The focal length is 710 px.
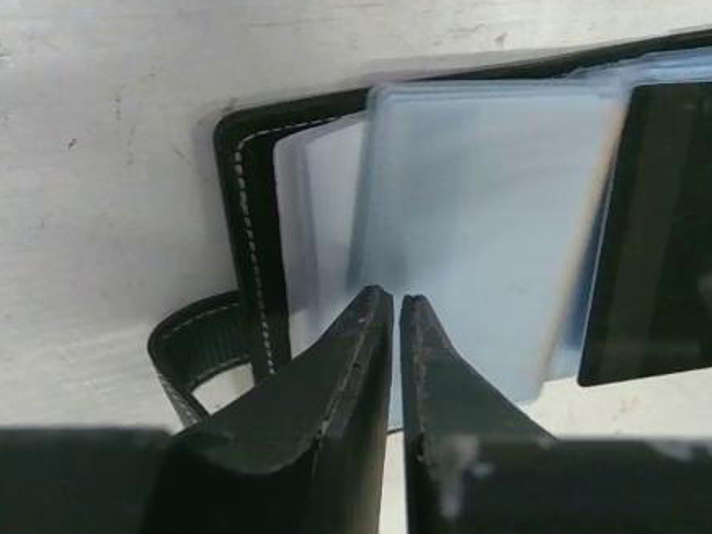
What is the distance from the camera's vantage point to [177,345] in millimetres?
152

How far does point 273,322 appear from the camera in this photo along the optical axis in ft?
0.503

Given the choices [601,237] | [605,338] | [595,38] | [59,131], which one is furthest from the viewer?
[605,338]

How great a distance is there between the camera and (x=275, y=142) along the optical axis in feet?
0.425

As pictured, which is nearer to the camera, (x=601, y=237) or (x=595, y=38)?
(x=595, y=38)

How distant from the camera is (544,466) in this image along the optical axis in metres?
0.032

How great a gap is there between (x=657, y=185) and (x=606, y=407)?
0.355ft

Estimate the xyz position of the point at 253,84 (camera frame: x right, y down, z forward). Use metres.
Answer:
(-0.018, -0.032, 0.126)

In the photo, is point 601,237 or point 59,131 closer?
point 59,131

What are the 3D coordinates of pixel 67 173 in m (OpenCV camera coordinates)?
(-0.049, -0.016, 0.125)

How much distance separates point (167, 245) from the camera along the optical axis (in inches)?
5.55

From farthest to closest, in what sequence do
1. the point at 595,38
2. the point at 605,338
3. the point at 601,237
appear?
the point at 605,338
the point at 601,237
the point at 595,38

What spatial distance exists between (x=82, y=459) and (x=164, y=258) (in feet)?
0.364

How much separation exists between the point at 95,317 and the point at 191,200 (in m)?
0.032

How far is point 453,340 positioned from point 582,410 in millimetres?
94

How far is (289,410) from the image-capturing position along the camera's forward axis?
0.086m

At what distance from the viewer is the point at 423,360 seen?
10.3 centimetres

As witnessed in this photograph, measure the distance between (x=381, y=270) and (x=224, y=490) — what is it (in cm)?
10.9

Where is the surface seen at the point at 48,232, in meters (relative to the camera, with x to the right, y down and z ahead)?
(-0.055, -0.006, 0.131)

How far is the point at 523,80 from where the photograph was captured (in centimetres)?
14.0

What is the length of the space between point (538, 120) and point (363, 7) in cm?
4.3

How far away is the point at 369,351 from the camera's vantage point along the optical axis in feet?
0.381

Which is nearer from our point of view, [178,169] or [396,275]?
[178,169]
